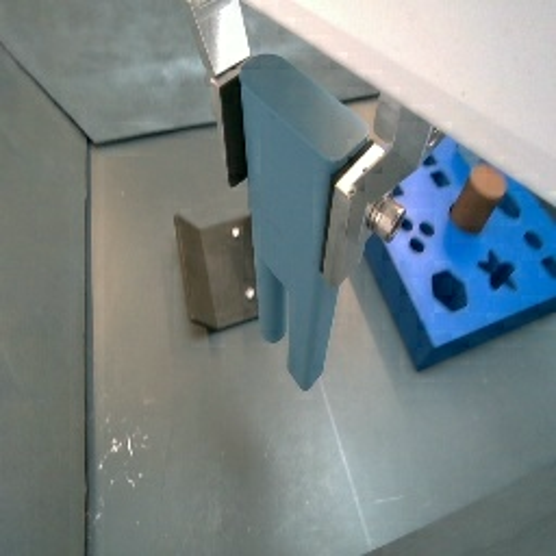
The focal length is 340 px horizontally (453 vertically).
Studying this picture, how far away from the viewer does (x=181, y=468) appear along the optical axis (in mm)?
338

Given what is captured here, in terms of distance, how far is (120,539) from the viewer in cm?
31.0

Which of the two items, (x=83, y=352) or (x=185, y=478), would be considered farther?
(x=83, y=352)

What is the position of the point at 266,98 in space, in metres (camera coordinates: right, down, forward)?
(-0.002, -0.049, 0.124)

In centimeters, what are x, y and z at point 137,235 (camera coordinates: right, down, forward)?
(-18.3, -4.3, 46.3)

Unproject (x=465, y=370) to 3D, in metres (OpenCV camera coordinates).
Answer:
(0.228, 0.082, 0.396)

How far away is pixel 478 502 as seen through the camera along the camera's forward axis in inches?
13.05

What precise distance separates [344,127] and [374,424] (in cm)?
30.8

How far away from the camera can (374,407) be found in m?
0.37

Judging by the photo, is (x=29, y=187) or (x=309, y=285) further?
(x=29, y=187)

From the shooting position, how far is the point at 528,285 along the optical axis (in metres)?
0.39

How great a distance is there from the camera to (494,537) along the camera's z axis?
0.29 metres

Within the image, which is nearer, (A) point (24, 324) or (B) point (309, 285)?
(B) point (309, 285)

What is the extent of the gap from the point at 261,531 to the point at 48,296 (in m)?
0.29

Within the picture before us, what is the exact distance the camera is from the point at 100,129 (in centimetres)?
53.1

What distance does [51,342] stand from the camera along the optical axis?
353 millimetres

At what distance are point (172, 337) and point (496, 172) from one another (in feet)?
1.34

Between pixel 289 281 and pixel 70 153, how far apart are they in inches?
18.44

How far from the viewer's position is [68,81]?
51.1 cm

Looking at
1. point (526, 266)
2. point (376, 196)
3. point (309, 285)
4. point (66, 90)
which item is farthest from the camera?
point (66, 90)

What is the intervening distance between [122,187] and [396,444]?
1.461 feet

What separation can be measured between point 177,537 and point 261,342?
0.560ft

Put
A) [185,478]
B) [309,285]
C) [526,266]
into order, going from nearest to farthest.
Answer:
[309,285] < [185,478] < [526,266]
